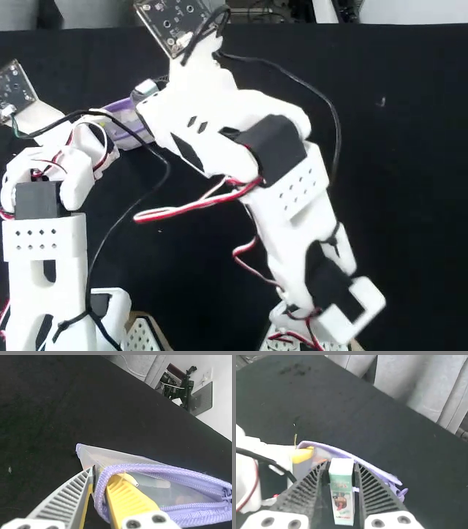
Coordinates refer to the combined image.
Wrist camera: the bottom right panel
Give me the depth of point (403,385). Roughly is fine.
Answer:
62 centimetres
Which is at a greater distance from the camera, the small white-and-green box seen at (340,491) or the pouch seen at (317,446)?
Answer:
The pouch
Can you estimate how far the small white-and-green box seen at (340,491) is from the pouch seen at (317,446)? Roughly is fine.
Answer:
10 centimetres
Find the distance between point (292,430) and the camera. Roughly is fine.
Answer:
45 centimetres
